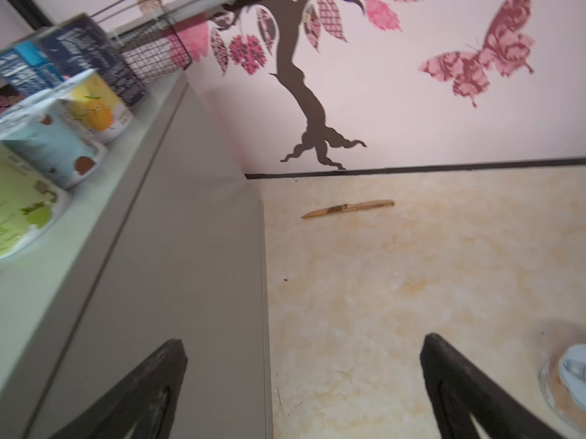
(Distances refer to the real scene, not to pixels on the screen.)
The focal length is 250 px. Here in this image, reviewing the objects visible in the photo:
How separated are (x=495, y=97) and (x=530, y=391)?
463mm

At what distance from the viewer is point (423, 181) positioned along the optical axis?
551 millimetres

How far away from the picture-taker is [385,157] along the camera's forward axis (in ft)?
2.042

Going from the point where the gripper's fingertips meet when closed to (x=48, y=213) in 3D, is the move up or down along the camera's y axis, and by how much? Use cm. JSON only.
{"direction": "up", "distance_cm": 5.1}

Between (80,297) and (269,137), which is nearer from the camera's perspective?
(80,297)

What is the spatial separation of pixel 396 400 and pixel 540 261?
1.010 feet

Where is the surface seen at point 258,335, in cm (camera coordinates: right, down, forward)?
(-5.9, 18.3, 43.0)

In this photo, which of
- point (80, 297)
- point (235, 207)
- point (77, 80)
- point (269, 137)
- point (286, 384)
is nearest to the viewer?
point (80, 297)

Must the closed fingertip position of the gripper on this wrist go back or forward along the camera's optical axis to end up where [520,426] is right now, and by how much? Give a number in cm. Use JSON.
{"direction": "back", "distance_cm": 4.1}

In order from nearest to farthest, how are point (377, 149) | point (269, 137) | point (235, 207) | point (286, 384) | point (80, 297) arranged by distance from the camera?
point (80, 297) < point (286, 384) < point (235, 207) < point (377, 149) < point (269, 137)

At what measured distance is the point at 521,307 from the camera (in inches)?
14.11

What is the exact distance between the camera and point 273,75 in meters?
0.561

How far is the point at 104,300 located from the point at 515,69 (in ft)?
2.185

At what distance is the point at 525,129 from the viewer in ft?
1.568

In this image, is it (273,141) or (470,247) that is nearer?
(470,247)

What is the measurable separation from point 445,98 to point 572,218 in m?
0.297

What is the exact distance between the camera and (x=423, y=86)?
1.583 feet

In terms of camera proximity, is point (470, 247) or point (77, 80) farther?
point (470, 247)

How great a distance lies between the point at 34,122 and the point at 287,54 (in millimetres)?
442

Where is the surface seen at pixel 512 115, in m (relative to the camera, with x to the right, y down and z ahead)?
(0.443, -0.196, 0.469)

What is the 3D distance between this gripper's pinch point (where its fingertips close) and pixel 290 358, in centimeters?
37.8

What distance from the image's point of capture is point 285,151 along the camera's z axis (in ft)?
2.333

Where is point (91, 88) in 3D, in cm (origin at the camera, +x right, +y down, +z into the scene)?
(-23.4, -14.3, 28.9)

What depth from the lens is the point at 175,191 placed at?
31.3 cm

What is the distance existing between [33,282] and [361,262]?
444mm

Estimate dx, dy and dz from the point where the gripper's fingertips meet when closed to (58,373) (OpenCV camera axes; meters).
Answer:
(-0.140, 0.039, 0.058)

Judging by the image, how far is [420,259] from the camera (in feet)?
1.480
